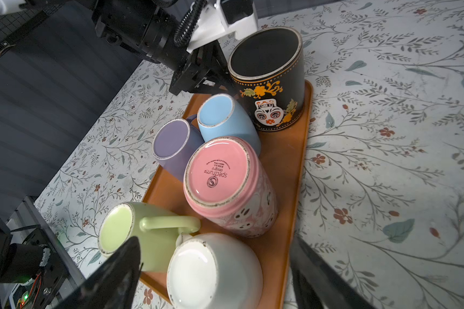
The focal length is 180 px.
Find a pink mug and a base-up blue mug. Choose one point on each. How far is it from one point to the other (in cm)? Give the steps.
Pink mug: at (227, 185), depth ≈ 17.6 cm
Base-up blue mug: at (223, 118), depth ≈ 24.2 cm
Offset across the image ≈ 6.8 cm
Depth offset = 24.2 - 17.6 = 6.6 cm
Straight-line distance = √(offset across the image² + depth offset²) = √(6.8² + 6.6²) = 9.5 cm
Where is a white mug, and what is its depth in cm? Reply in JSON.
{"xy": [214, 273], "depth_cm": 15.3}
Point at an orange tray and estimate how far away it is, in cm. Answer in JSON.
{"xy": [281, 157], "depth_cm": 28.8}
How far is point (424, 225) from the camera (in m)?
0.189
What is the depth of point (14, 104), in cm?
53.7
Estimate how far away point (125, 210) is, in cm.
23.0
